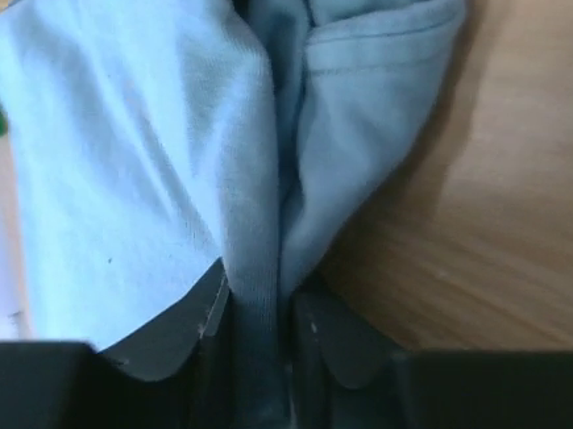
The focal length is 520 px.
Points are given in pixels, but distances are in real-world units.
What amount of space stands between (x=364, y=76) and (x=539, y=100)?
0.106ft

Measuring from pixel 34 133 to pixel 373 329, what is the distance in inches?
7.12

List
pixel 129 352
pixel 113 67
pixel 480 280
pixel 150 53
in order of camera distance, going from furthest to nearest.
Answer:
pixel 113 67
pixel 150 53
pixel 480 280
pixel 129 352

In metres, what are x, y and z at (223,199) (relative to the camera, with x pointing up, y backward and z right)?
(0.003, -0.111, -0.014)

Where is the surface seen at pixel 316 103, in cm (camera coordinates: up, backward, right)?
(2.4, -11.3, 0.7)

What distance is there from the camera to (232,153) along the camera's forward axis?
11.0 centimetres

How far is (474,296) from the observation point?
0.11m

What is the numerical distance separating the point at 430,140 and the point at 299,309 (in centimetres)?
4.3

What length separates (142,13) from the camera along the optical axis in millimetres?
133

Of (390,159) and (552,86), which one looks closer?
(552,86)

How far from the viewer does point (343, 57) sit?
104 millimetres

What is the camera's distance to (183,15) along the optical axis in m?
0.12

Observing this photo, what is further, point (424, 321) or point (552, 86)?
point (424, 321)

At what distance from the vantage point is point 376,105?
0.335ft

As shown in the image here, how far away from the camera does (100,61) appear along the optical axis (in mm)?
178

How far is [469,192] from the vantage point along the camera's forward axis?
0.331 feet

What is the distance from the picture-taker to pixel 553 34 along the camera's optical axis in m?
0.08

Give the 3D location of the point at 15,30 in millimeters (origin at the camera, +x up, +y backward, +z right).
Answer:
(77, -209, -113)

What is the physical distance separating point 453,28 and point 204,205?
0.213 ft

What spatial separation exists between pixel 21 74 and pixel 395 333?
0.18m

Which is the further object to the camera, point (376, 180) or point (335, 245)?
point (335, 245)

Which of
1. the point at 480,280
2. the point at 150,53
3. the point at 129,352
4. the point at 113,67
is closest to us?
the point at 129,352
